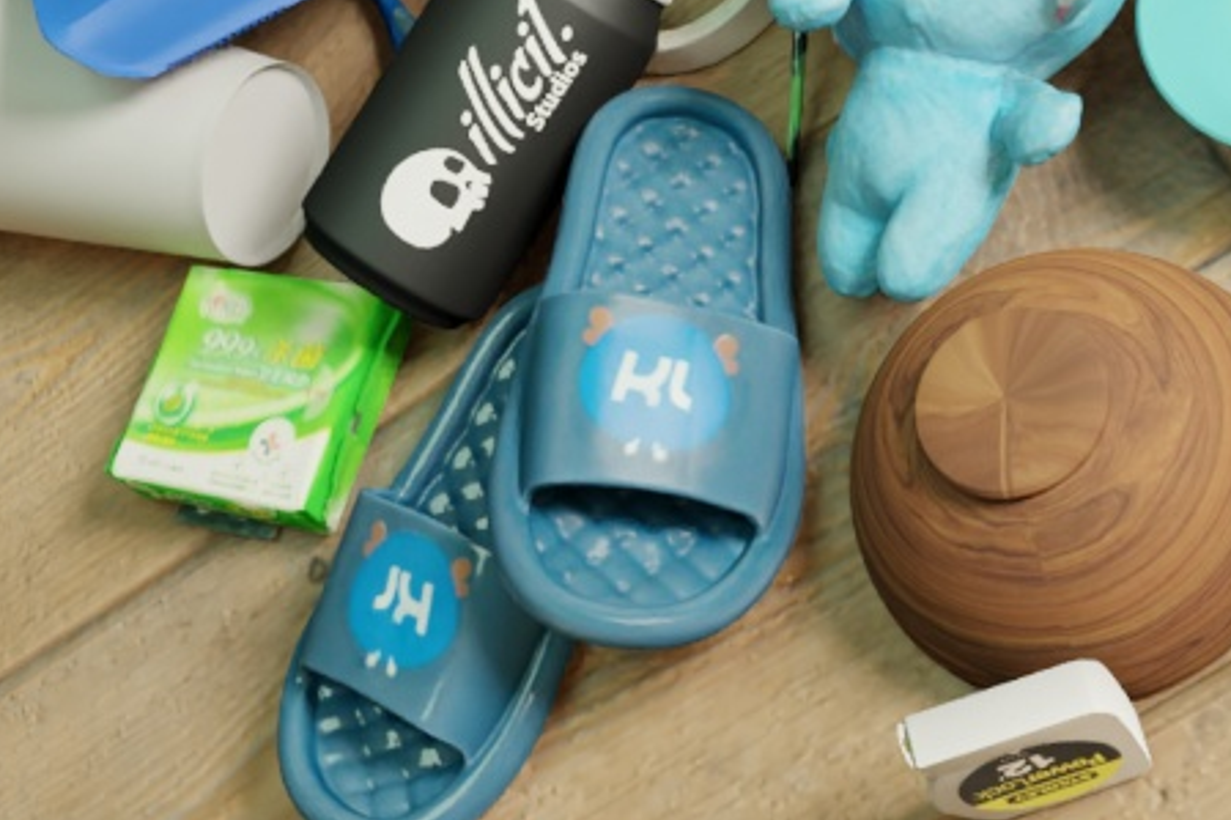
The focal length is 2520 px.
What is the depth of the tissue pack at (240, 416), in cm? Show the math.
Opposite edges: (312, 278), (208, 526)
Real span across the line of sight ≈ 10.3 cm
Span in the image = sqrt((312 - 208)^2 + (526 - 278)^2) = 269 px
Distance from the camera = focal length * real span / span in the image = 2520 * 10.3 / 269 = 96.5 cm
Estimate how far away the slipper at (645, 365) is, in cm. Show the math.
Opposite edges: (726, 98), (620, 649)
Real span across the line of sight ≈ 18.6 cm
Span in the image = sqrt((726 - 620)^2 + (649 - 98)^2) = 561 px
Distance from the camera = focal length * real span / span in the image = 2520 * 18.6 / 561 = 83.6 cm
